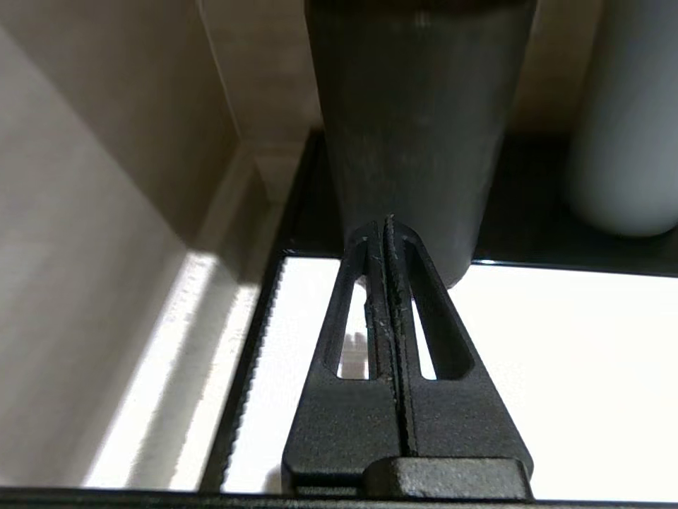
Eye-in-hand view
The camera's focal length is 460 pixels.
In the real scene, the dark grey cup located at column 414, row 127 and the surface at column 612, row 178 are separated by 4.6 inches, point to point.
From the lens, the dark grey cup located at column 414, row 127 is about 5.5 inches away.
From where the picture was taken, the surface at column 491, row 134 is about 6.0 inches away.
